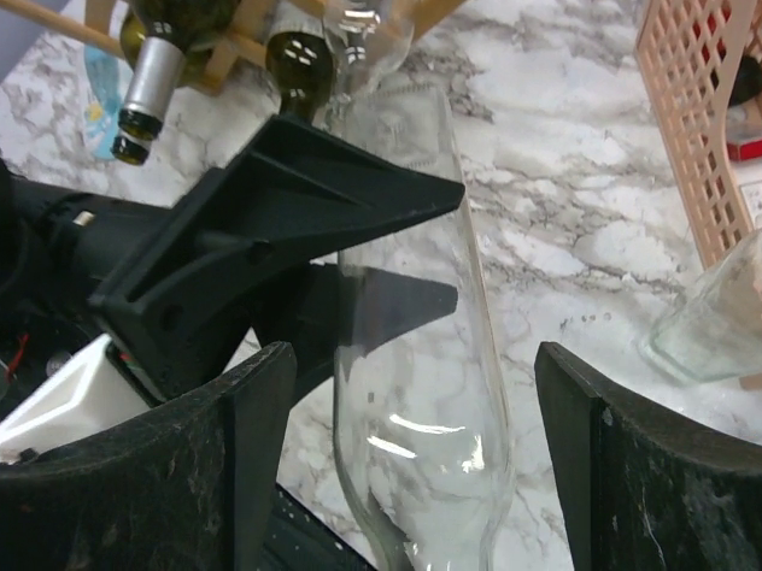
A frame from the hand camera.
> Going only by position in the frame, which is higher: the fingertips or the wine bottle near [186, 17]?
The wine bottle near [186, 17].
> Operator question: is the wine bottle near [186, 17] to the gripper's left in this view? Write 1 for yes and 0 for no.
1
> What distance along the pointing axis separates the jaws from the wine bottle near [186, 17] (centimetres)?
31.6 centimetres.
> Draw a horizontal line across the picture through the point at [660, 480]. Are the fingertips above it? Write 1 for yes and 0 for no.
1.
